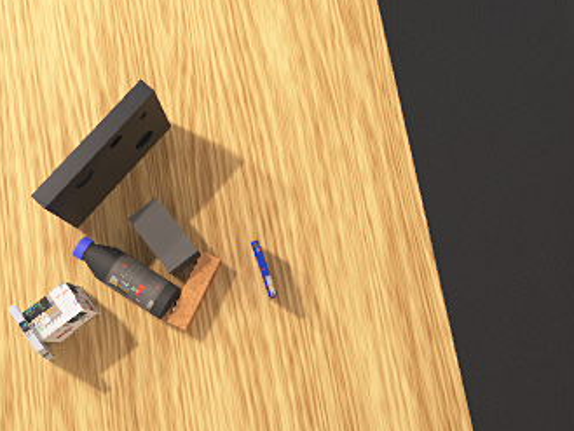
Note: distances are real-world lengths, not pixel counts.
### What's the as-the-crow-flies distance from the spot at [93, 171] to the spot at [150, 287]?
163mm

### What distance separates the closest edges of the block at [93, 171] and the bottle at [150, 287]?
24mm

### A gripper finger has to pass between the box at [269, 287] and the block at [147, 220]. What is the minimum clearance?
68mm

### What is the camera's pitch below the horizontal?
80 deg

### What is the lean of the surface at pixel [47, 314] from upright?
90 deg

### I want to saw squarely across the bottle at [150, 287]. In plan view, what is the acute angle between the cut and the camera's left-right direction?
63 deg

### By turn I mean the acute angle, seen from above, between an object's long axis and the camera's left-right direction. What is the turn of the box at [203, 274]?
65 deg

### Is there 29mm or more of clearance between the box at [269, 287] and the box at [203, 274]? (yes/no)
yes

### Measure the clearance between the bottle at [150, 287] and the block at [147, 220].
8mm

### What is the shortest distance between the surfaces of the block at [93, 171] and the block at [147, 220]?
58mm

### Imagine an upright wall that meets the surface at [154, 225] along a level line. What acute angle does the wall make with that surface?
90 deg

